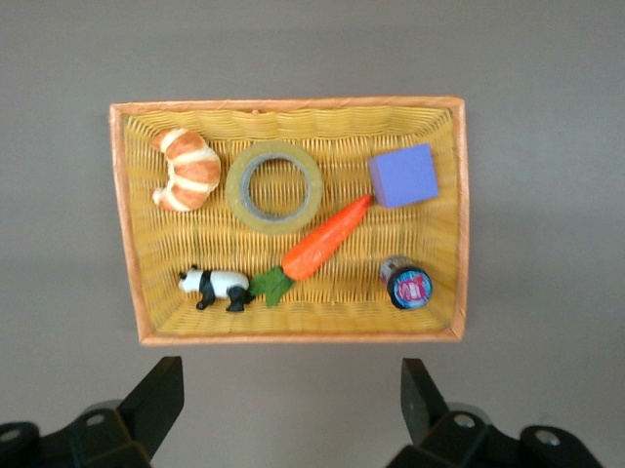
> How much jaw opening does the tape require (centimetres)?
Roughly 11.2cm.
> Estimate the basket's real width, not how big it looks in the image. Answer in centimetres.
Roughly 28.1cm.
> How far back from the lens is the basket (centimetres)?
Roughly 50.7cm.
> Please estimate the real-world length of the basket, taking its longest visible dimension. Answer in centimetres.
Roughly 39.9cm.
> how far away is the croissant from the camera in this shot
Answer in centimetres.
Roughly 43.4cm.
